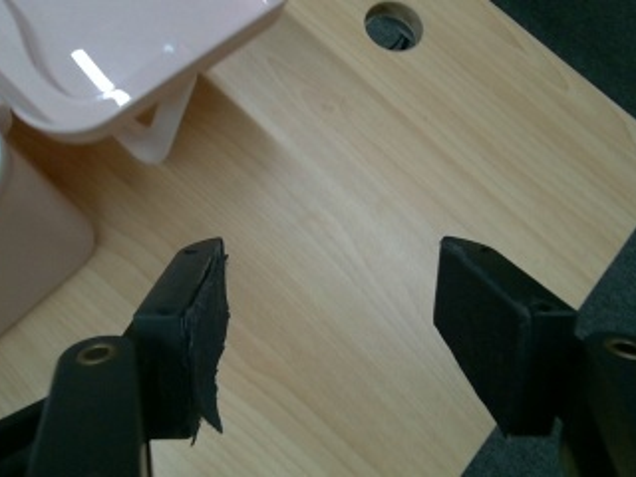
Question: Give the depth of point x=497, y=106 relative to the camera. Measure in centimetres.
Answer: 35.7 cm

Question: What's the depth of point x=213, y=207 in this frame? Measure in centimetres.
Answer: 30.0 cm

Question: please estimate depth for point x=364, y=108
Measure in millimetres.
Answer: 338 mm

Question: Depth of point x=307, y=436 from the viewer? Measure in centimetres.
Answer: 27.2 cm

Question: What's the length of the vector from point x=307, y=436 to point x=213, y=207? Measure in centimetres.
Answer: 16.3 cm

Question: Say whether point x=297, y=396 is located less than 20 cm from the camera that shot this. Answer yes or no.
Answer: no

